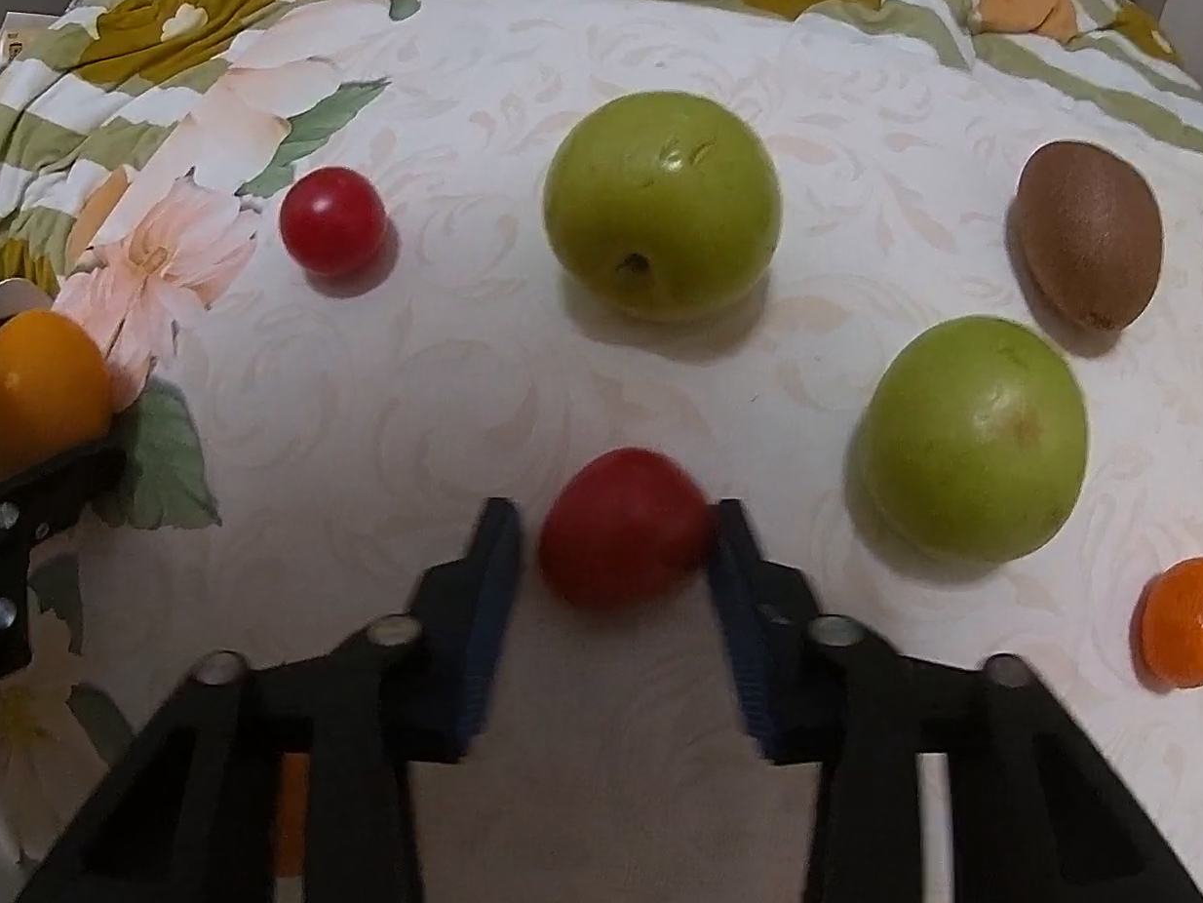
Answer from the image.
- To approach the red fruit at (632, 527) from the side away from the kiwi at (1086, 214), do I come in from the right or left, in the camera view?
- Left
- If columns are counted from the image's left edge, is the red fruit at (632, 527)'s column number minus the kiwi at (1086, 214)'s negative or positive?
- Negative
